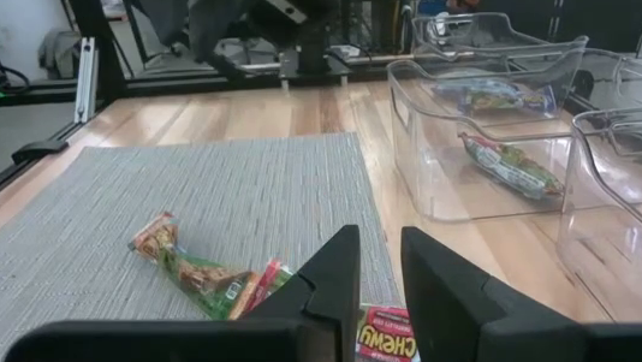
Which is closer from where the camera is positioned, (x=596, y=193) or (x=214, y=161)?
(x=596, y=193)

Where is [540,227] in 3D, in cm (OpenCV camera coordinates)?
(19.4, 4.1, 33.3)

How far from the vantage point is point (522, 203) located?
355mm

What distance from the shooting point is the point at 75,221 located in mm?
388

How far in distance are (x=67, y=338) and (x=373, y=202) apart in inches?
13.98

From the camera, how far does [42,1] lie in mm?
3459

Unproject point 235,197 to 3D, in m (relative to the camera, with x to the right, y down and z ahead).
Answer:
(-0.087, 0.017, 0.405)

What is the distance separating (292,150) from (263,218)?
0.142 meters

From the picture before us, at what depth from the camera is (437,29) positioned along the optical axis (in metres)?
0.616

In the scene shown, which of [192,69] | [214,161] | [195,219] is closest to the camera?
[195,219]

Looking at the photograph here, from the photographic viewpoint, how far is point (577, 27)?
14.249ft

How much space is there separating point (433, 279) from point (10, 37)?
13.705ft

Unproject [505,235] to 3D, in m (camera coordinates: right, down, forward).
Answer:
(0.159, 0.047, 0.328)

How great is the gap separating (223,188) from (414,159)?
20.4cm

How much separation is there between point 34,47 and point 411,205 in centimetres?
412.5

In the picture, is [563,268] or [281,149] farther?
[281,149]

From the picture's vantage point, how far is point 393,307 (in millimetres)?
271

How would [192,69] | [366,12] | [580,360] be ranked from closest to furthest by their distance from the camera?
1. [580,360]
2. [192,69]
3. [366,12]

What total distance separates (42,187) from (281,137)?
0.917ft

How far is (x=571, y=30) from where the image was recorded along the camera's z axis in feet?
14.371

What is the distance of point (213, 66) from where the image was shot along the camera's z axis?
0.709 meters

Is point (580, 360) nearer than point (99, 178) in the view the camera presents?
Yes

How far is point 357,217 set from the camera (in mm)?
366
